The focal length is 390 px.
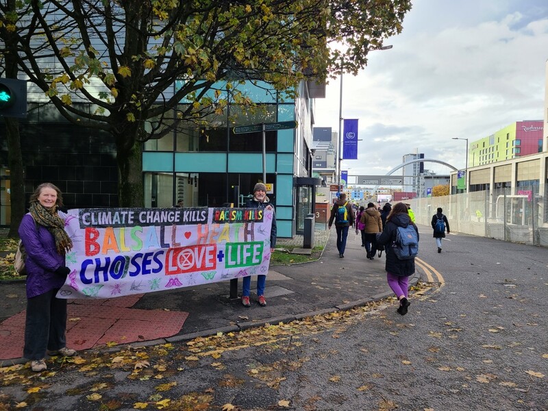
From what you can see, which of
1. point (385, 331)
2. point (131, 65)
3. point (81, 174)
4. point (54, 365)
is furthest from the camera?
point (81, 174)

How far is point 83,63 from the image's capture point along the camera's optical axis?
5.71 m

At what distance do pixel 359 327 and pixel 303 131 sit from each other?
61.7 ft

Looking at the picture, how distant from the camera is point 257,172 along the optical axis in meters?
17.6

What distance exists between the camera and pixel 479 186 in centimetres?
5169

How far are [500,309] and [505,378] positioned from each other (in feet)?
9.80

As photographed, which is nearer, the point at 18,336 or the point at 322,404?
the point at 322,404

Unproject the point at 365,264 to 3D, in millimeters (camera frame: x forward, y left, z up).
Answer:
(11047, -2606, -1689)

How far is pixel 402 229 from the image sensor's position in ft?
20.2

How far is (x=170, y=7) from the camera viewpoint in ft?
21.7

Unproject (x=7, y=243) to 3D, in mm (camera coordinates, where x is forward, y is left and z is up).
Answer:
(12211, 8405, -1198)

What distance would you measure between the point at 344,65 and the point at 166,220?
6608 mm

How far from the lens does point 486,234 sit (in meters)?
22.3

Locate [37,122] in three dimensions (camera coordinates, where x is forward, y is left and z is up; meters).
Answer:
(18.58, 11.34, 3.96)

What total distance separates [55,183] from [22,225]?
16.8 m

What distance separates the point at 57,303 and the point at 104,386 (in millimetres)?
1152

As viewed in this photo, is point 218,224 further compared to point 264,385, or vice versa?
point 218,224

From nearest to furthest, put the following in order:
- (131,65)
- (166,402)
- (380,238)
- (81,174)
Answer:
(166,402) → (380,238) → (131,65) → (81,174)

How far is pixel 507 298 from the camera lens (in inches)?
287

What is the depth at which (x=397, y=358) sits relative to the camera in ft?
14.3

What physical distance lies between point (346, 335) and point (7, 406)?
3.71 meters

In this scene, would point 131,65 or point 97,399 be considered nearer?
point 97,399

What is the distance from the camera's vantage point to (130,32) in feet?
26.9
